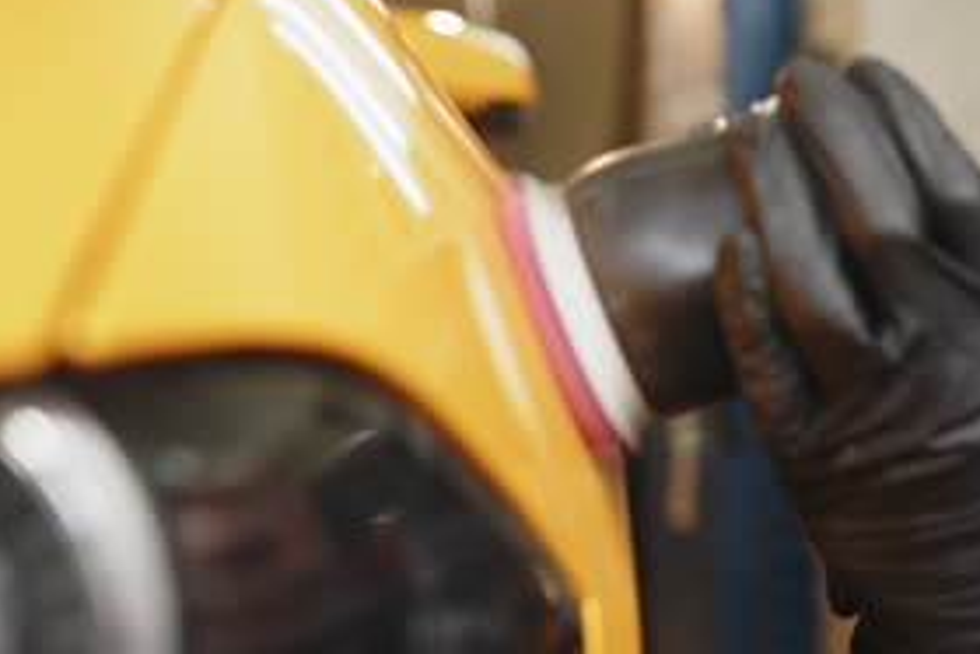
Lengthwise, the pink foam ring located at (x=551, y=323) comes in at around 82 mm.
Measured along its longest side, the white ring on polisher located at (x=582, y=309) is about 83 mm.
